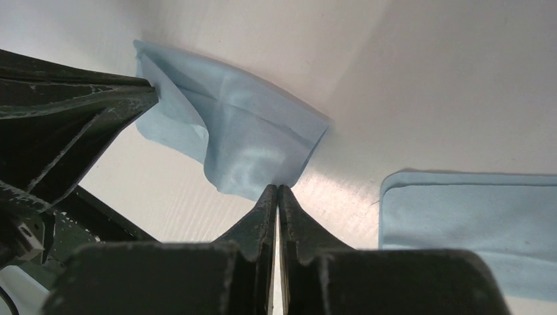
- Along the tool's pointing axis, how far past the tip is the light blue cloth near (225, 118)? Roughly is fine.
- 5 centimeters.
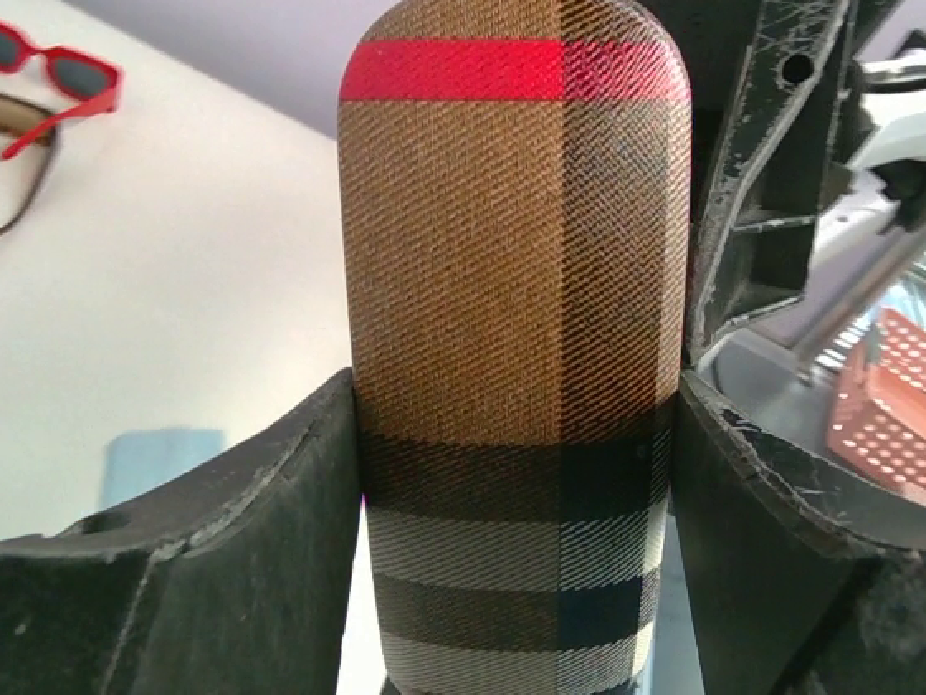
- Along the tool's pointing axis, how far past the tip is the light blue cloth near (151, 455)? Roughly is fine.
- 13 centimeters.
